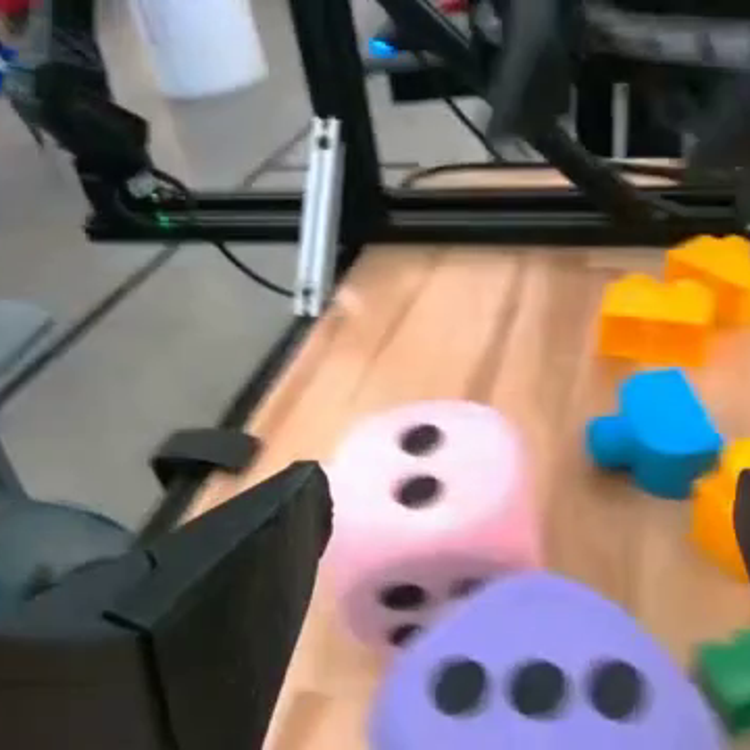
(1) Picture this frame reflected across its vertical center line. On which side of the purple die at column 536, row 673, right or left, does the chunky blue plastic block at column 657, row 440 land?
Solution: left
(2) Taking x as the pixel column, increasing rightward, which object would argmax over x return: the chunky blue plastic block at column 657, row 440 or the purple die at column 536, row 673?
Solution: the chunky blue plastic block
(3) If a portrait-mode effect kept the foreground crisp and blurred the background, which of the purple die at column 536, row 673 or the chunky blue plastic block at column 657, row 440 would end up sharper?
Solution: the purple die
